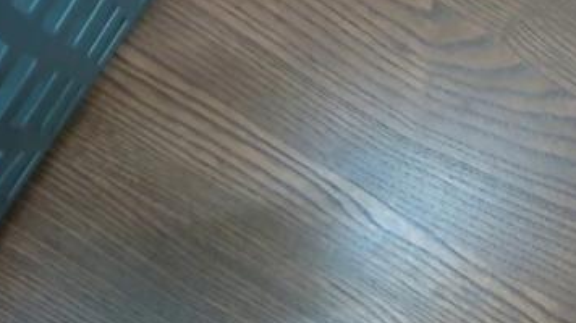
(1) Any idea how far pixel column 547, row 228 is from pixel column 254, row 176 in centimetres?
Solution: 18.2 centimeters
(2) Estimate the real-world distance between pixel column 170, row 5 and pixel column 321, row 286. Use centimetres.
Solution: 18.0 centimeters
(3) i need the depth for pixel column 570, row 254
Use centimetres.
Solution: 30.6 centimeters
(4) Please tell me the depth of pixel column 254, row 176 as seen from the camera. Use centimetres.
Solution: 30.5 centimeters
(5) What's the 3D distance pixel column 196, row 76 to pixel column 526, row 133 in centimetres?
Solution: 20.0 centimeters
